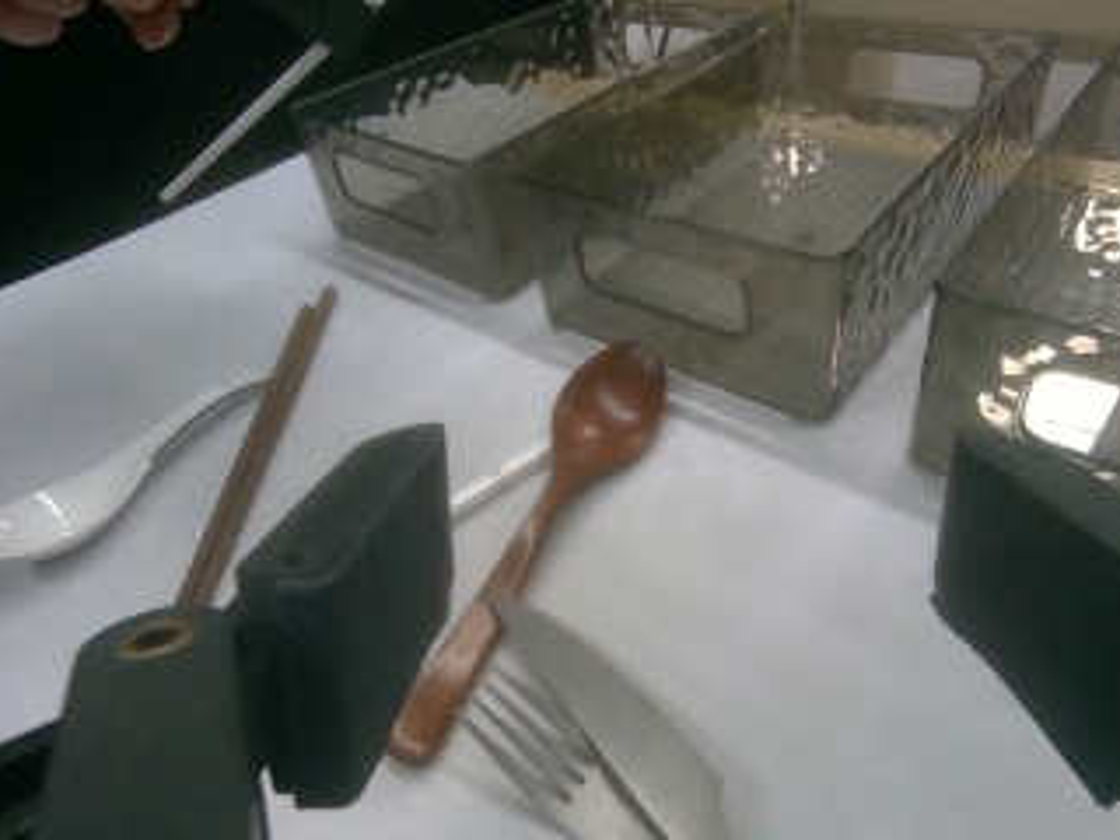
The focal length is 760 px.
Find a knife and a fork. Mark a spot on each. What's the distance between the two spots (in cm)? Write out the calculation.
Knife: pixel (666, 771), depth ≈ 20.1 cm
Fork: pixel (551, 761), depth ≈ 21.4 cm
Difference in the image plane ≈ 3.2 cm
Depth difference = 21.4 − 20.1 = 1.3 cm
Total distance = √(difference in the image plane² + depth difference²) = √(3.2² + 1.3²) = 3.5 cm
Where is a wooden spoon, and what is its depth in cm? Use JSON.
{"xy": [607, 407], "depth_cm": 29.6}
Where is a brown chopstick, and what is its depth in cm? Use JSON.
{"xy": [285, 386], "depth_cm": 35.5}
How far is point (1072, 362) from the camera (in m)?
0.220
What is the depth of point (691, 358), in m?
0.322
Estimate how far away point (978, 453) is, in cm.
8.9
